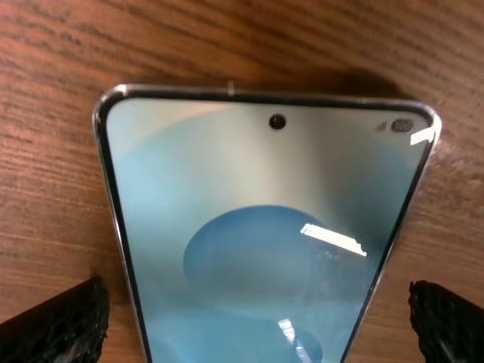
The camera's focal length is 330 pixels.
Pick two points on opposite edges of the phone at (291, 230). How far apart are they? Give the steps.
True span ≈ 7.5 cm
Edge pixels: (114, 222), (396, 235)
Span in the image = √((396 − 114)² + (235 − 222)²) = 282 px
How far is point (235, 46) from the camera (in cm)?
6.3
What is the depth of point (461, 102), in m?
0.07
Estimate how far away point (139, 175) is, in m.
0.07
